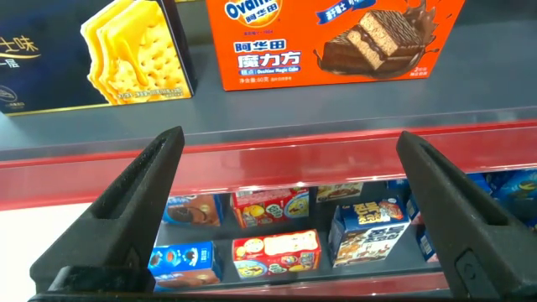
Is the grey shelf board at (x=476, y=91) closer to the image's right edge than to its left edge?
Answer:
yes
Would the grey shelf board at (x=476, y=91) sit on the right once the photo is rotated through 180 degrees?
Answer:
no
